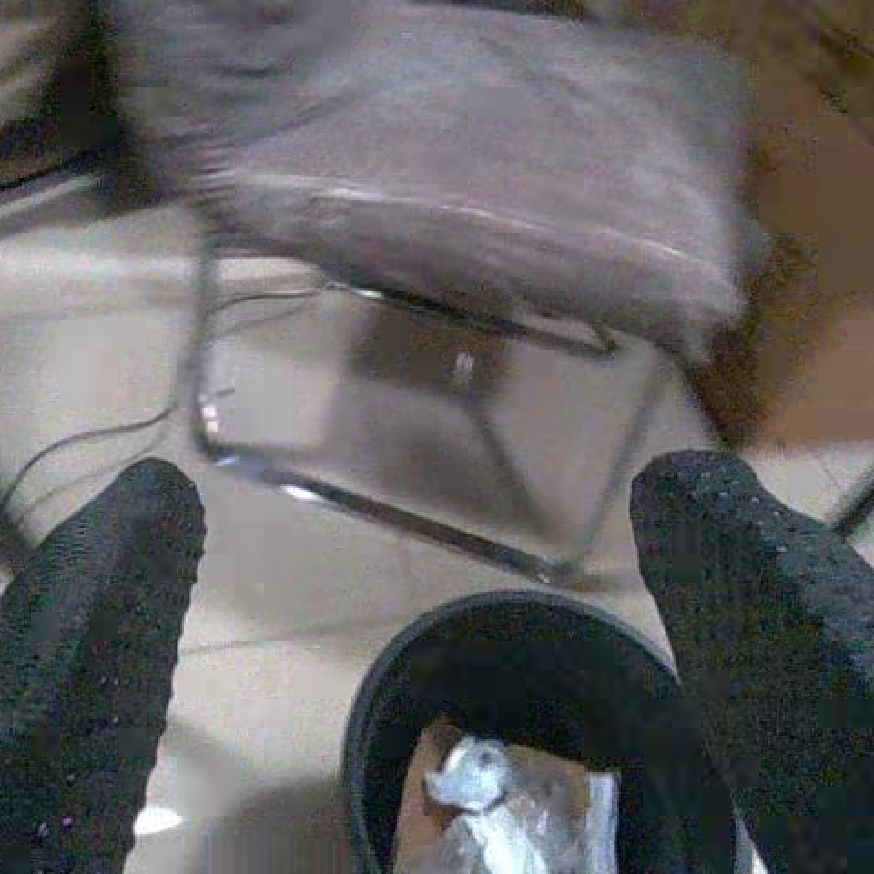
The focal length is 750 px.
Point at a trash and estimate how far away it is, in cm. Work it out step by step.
Position in the image: (503, 809)
Edges: (405, 796), (616, 796)
Size in pixels = 616 − 405 = 211 px
Actual size ≈ 16.0 cm
Depth = focal length × actual size ÷ size in pixels = 750 × 16.0 ÷ 211 = 56.9 cm
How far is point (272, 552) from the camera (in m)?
0.792
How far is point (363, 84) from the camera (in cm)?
58.3
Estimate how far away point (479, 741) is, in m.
0.594
